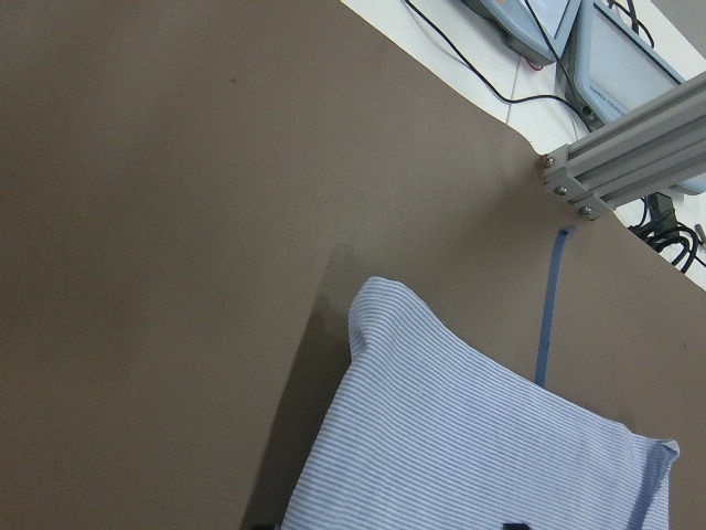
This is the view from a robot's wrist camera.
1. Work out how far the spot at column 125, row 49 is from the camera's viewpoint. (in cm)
I'd say 27.3 centimetres.
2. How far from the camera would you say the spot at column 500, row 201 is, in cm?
Somewhere near 39.8 centimetres.
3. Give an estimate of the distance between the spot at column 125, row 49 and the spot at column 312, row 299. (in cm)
roughly 16.8 centimetres
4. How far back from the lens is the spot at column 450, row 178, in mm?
377 millimetres or so.
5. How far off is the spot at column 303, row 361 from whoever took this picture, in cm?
Roughly 27.6 centimetres.
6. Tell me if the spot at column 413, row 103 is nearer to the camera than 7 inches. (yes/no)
No.
